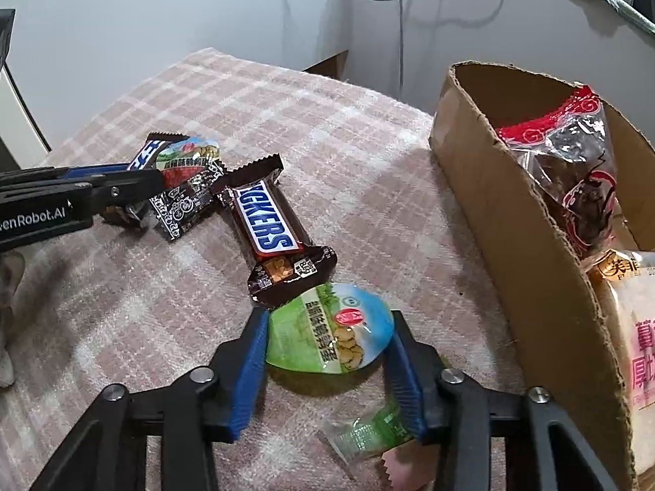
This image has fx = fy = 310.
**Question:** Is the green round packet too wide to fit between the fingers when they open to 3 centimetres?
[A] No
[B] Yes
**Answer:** [B]

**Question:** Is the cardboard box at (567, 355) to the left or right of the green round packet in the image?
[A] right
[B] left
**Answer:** [A]

